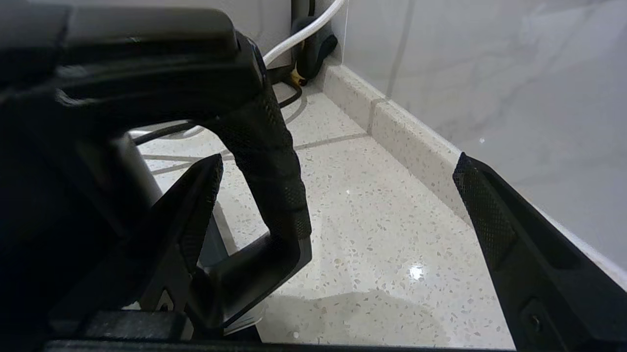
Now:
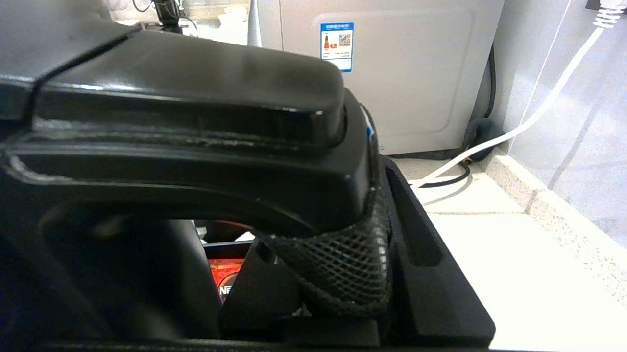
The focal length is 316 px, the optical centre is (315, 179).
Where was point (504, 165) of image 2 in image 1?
[338, 76]
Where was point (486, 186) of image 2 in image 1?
[324, 109]
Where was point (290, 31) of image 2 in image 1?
out of view
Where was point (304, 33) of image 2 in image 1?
out of view
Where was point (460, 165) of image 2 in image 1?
[290, 86]
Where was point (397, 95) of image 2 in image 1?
out of view
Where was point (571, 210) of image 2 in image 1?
[412, 120]
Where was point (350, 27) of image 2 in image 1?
out of view
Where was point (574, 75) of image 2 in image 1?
out of view
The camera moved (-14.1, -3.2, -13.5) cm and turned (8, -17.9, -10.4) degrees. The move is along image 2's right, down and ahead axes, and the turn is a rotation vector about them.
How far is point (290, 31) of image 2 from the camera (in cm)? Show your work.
In image 1: out of view, so can't triangulate
Depth by eye ≈ 40.7 cm
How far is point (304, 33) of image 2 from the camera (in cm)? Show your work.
In image 1: out of view, so can't triangulate
Depth by eye ≈ 41.2 cm
